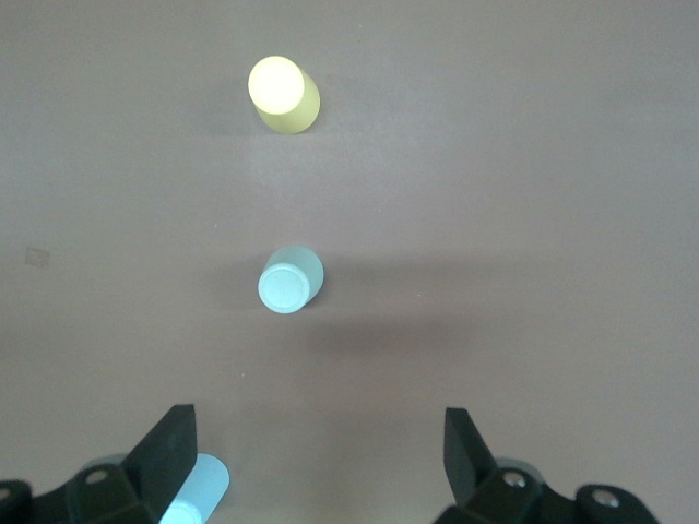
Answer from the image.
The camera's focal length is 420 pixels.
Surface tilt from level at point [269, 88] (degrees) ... 5
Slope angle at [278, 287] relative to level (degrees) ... 1
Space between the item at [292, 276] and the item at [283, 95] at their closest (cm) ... 13.0
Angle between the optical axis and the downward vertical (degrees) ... 9
